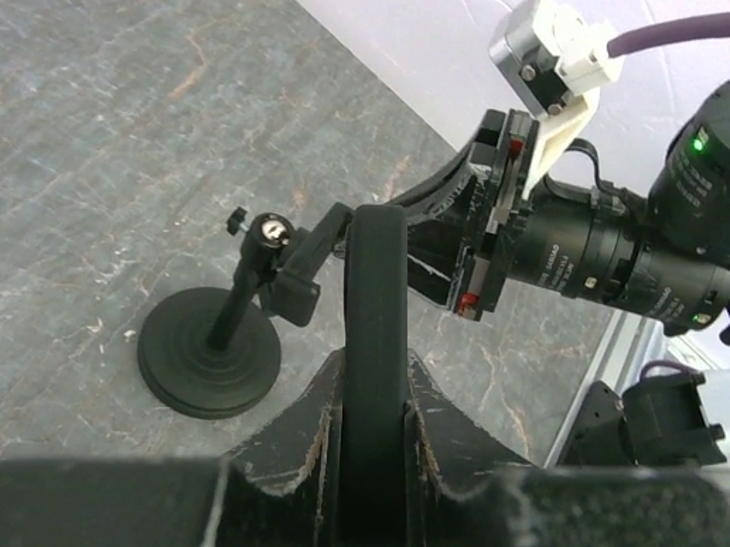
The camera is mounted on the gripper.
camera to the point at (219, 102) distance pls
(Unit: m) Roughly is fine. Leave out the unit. 0.61
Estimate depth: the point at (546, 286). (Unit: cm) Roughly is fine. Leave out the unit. 29
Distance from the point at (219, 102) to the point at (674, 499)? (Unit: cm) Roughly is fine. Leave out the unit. 64
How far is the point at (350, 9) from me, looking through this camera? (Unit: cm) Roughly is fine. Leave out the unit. 81
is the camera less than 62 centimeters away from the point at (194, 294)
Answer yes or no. yes
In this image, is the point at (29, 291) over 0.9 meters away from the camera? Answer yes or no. no
